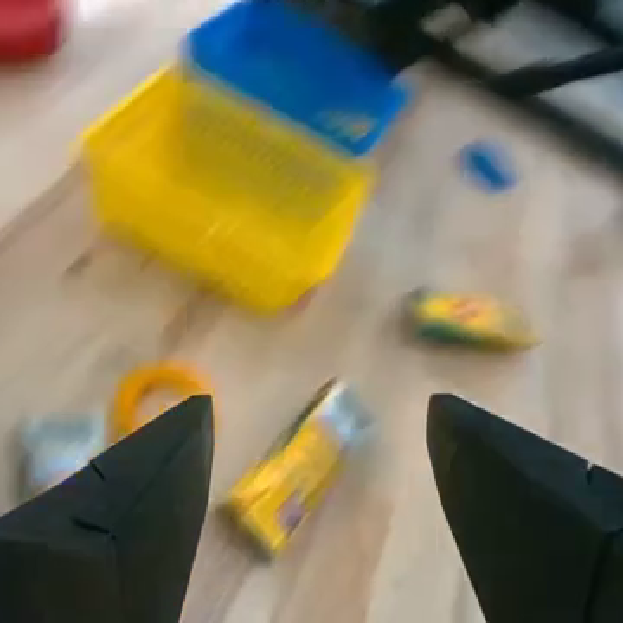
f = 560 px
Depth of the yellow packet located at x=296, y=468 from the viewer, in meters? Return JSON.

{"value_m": 0.265}

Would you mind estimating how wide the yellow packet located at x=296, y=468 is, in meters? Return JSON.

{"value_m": 0.033}

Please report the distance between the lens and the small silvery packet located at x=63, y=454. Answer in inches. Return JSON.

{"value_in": 9.1}

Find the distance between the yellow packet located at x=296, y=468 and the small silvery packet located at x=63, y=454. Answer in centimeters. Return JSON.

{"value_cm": 10.5}

